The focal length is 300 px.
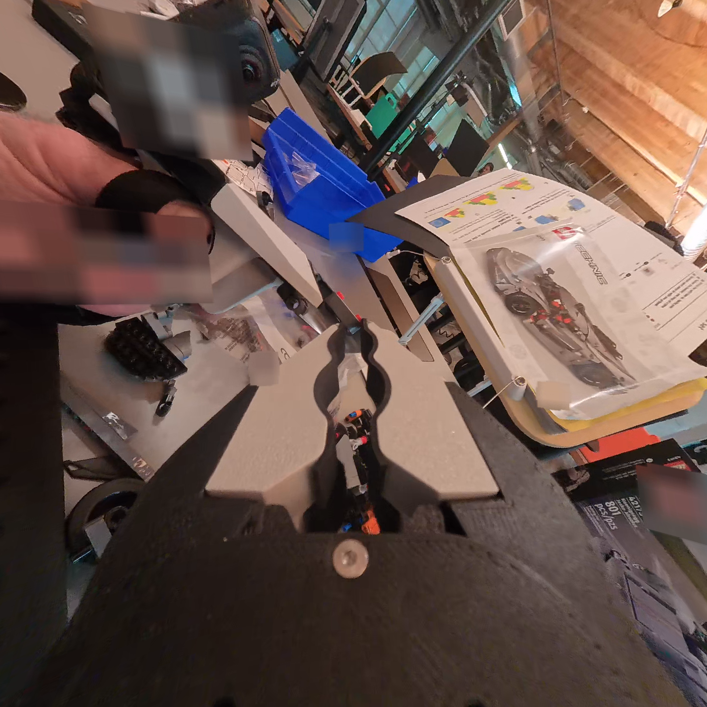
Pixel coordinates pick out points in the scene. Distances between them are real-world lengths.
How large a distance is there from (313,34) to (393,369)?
6.222ft

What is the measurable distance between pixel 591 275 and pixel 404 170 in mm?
2728

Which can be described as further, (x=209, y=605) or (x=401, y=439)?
(x=401, y=439)

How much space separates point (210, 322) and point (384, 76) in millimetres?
3246

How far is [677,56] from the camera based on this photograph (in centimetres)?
322.7

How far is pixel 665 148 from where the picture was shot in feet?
13.575

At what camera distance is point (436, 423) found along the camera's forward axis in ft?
0.263

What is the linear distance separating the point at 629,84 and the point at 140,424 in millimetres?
6496

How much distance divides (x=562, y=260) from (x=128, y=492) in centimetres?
51.0

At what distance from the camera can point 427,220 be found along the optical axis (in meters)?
0.489

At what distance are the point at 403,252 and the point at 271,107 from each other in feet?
5.361

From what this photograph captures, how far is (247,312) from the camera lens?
0.341 m

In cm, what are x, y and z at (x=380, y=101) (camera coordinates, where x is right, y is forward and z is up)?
(25.0, 274.1, 232.9)

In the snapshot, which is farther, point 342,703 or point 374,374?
point 374,374

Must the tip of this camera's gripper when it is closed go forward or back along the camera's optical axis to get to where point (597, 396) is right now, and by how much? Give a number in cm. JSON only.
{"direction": "forward", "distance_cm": 15.9}

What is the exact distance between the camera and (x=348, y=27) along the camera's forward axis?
123.7 centimetres

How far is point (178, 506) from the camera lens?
0.198ft

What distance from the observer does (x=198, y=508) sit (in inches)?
2.37

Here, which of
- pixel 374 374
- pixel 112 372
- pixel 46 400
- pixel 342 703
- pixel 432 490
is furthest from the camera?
pixel 112 372

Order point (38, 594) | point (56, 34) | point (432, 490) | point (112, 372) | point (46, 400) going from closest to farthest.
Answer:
1. point (432, 490)
2. point (38, 594)
3. point (46, 400)
4. point (112, 372)
5. point (56, 34)

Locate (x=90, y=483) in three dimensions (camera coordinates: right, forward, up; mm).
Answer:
(-160, 180, -79)

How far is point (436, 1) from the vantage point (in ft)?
16.381

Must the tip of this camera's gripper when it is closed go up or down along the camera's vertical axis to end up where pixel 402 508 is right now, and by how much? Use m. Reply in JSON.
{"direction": "down", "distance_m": 0.053}

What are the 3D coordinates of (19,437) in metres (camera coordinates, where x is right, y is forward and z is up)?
(-0.175, 0.156, -0.044)

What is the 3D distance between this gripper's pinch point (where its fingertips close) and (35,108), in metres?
0.416

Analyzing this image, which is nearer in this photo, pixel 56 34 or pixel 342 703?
pixel 342 703

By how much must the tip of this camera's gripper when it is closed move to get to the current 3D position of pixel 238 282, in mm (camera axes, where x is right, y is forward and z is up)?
(-68, 22, 27)
